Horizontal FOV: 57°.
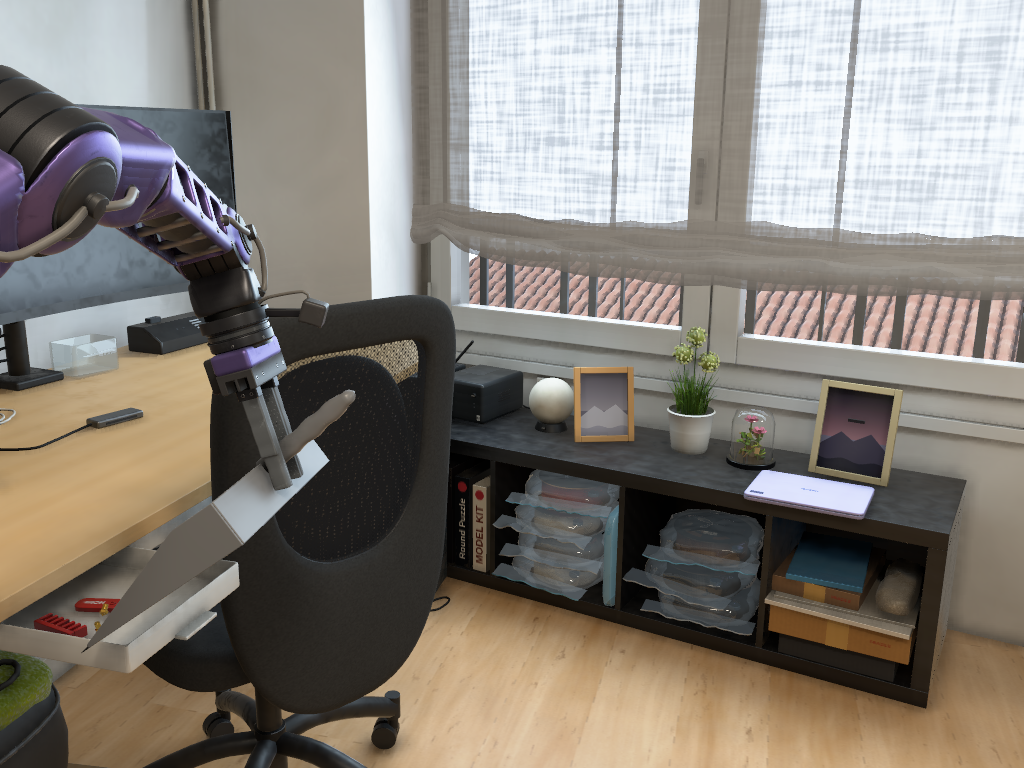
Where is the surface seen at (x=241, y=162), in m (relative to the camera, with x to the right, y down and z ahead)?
(-0.755, -0.619, 2.634)

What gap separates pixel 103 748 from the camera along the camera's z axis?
6.351ft

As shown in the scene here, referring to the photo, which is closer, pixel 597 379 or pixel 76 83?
pixel 76 83

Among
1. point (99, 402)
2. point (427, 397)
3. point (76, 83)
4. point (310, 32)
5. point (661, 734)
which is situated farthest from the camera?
point (310, 32)

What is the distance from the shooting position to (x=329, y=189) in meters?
2.594

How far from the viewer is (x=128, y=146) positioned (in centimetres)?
62.5

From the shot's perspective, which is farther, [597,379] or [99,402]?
[597,379]

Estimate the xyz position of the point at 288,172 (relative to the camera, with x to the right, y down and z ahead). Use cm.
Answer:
(-61.8, -58.5, 260.9)

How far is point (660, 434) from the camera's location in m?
2.664

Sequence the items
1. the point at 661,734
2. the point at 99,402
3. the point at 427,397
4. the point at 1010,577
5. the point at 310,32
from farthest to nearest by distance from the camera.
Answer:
the point at 310,32, the point at 1010,577, the point at 661,734, the point at 99,402, the point at 427,397

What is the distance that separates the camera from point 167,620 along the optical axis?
1.021 meters

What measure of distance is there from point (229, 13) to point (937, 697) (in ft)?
8.084

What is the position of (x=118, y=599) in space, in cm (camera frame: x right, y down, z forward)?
(-46.0, 25.2, 110.2)

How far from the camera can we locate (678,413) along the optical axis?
2.504 metres

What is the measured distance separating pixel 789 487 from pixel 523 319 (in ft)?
3.292

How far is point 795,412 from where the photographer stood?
2534 mm

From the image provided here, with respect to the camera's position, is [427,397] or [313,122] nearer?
[427,397]

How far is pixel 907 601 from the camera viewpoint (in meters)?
2.097

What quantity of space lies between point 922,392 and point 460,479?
1.227 meters

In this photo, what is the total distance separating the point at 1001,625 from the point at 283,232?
2.165m

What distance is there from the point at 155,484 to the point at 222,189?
90.3cm

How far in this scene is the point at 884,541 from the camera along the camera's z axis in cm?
245.3

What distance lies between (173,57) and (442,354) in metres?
1.552
